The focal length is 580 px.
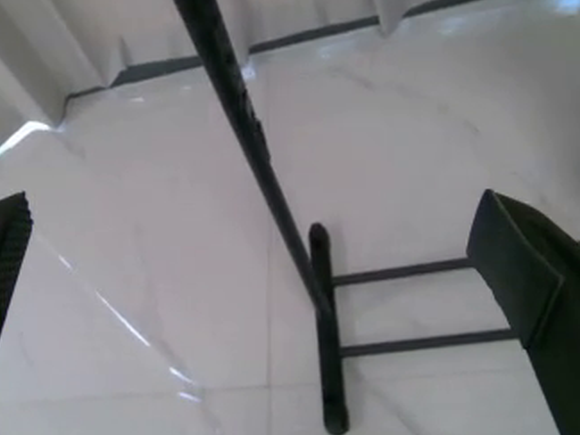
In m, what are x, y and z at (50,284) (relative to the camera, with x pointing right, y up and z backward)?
(-0.542, -0.153, -1.248)

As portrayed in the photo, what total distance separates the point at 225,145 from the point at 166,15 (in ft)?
1.224

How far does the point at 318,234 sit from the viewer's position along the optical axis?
44.84 inches

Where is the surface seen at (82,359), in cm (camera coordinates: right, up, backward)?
(-41.8, -28.8, -111.8)

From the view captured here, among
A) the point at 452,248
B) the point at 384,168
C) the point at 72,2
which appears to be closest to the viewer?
the point at 452,248

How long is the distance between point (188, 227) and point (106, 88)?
23.30 inches

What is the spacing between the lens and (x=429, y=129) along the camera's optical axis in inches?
50.17

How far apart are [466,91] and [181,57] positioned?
72.4 centimetres

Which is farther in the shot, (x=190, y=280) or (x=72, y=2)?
(x=72, y=2)

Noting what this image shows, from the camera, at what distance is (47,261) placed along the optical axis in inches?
50.76

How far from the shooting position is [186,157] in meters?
1.382

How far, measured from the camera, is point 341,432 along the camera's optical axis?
94.0 centimetres

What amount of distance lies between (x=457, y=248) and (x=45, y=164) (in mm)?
1054

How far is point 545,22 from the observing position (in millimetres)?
1373

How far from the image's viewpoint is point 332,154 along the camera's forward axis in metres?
1.291

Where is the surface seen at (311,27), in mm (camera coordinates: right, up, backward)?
(50, 483, -1499)

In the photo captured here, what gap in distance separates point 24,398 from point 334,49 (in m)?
1.086

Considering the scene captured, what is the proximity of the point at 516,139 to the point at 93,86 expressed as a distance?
108.9 cm

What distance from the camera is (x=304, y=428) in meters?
0.960

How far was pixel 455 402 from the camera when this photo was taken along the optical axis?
943mm

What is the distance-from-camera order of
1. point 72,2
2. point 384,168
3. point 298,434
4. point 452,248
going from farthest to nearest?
1. point 72,2
2. point 384,168
3. point 452,248
4. point 298,434

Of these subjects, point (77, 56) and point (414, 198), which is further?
point (77, 56)
